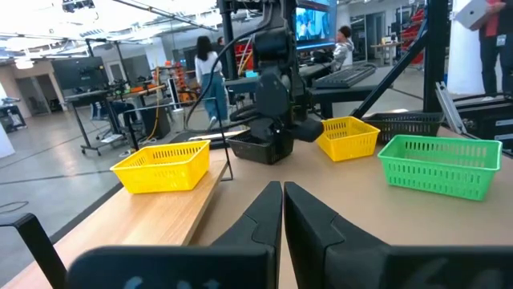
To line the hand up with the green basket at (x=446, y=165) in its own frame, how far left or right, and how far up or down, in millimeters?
Right: 305 mm / down: 122 mm
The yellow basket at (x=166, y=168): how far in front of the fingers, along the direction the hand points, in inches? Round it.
About 14 in
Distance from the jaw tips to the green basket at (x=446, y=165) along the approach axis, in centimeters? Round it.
About 30 cm
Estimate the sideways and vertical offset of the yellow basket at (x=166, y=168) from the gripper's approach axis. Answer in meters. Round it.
Left: 0.19 m / down: 0.16 m
